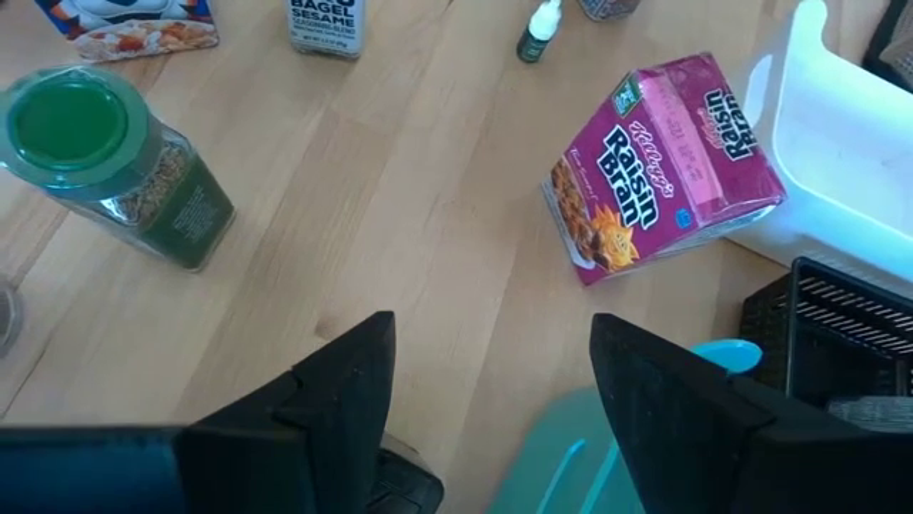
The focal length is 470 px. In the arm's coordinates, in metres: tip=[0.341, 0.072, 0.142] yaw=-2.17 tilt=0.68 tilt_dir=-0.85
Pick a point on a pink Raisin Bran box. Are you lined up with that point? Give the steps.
Pink Raisin Bran box: pixel (664, 180)
Spot straight below the gripper: (418, 370)
Gap right in the image ≈ 0.085 m
Gap up in the image ≈ 0.069 m
Image right, in the arm's axes = (cos(yaw), sin(yaw)) = (cos(-2.17), sin(-2.17)) = (-0.564, -0.826)
Image up, in the arm's axes = (-sin(yaw), cos(yaw)) = (0.826, -0.564)
Move = gap right × image right + gap up × image up = 0.085 × (-0.564, -0.826) + 0.069 × (0.826, -0.564) = (0.009, -0.109) m
Target = tip + move = (0.341, 0.072) + (0.009, -0.109) = (0.350, -0.037) m
Length of the move = √(0.009² + (-0.109)²) = 0.109 m
Lined up (within 0.02 m)? 0.109 ≥ 0.02, so no
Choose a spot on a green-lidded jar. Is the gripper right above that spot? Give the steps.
Green-lidded jar: pixel (87, 144)
Spot straight below the gripper: (418, 370)
Gap right in the image ≈ -0.123 m
Gap up in the image ≈ 0.063 m
Image right, in the arm's axes = (cos(yaw), sin(yaw)) = (cos(-2.17), sin(-2.17)) = (-0.564, -0.826)
Image up, in the arm's axes = (-sin(yaw), cos(yaw)) = (0.826, -0.564)
Move = gap right × image right + gap up × image up = -0.123 × (-0.564, -0.826) + 0.063 × (0.826, -0.564) = (0.121, 0.066) m
Target = tip + move = (0.341, 0.072) + (0.121, 0.066) = (0.462, 0.138) m
Length of the move = √(0.121² + 0.066²) = 0.138 m
Lined up (within 0.02 m)? 0.138 ≥ 0.02, so no
